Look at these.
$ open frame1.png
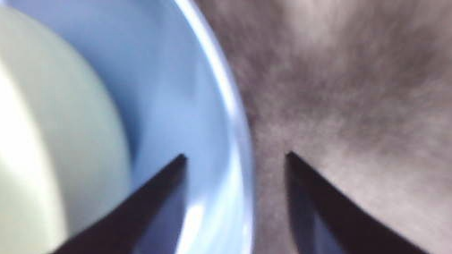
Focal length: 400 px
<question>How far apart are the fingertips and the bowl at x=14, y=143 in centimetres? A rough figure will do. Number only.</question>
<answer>6</answer>
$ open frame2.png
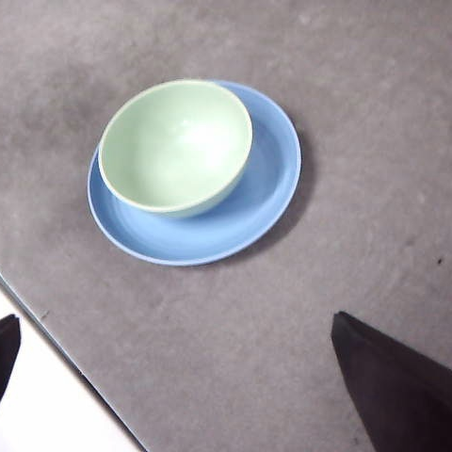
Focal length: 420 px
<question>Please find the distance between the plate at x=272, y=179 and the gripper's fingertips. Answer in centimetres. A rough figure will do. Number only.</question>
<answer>28</answer>
